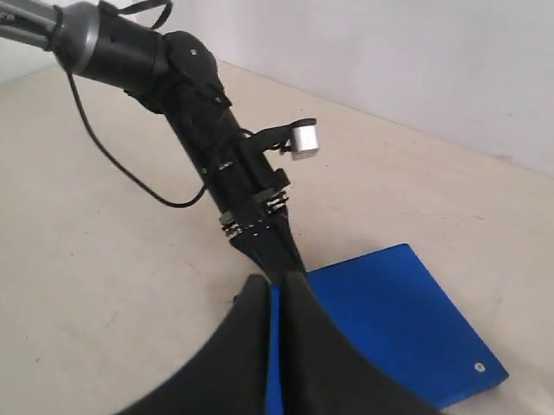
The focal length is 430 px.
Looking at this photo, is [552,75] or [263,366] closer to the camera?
[263,366]

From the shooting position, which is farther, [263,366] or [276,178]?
[276,178]

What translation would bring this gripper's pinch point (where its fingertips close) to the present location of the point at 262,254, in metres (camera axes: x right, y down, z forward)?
(-0.010, 0.021, 0.227)

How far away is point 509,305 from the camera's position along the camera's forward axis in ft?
1.35

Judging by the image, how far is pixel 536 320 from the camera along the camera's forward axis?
1.306 feet

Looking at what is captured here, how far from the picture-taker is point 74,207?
56.0 cm

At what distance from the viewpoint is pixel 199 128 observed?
352 millimetres

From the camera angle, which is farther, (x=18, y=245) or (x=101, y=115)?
(x=101, y=115)

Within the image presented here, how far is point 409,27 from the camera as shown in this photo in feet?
1.84

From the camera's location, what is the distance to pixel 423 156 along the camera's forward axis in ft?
1.96

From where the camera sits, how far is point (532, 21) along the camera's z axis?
1.522 ft

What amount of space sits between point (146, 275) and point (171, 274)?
0.03 metres

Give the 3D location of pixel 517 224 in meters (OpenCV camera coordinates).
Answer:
(0.275, 0.039, 0.491)

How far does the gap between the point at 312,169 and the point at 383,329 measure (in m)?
0.27

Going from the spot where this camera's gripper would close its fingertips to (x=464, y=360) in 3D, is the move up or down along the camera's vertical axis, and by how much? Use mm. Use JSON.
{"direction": "down", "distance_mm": 103}

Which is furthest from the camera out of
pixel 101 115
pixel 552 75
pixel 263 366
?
pixel 101 115

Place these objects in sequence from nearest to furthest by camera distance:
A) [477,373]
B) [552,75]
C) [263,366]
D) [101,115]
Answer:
[263,366]
[477,373]
[552,75]
[101,115]

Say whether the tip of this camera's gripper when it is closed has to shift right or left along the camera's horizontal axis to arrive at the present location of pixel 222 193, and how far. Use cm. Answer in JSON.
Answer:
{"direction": "left", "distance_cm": 4.4}

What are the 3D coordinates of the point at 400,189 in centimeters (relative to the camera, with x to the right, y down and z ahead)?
(15.9, 0.0, 54.8)

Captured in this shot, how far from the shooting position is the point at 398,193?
542mm

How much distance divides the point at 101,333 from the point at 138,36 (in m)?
0.28

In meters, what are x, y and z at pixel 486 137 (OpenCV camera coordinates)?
(0.281, -0.069, 0.574)

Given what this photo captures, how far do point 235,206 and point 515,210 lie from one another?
355mm

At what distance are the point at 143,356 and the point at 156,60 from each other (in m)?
0.26

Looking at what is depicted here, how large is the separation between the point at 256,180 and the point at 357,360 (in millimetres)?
276

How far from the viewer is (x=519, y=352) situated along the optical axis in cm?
37.5

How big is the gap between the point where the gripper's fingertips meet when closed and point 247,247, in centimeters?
23.2
